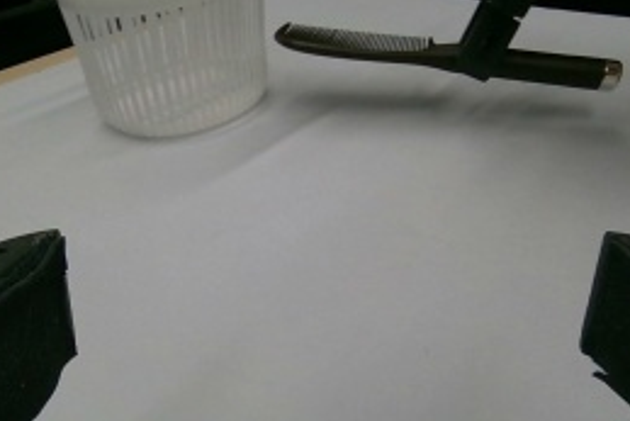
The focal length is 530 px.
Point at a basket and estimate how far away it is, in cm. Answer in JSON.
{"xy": [161, 10], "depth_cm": 29.4}
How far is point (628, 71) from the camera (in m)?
0.411
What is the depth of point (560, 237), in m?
0.257
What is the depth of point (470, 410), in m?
0.186
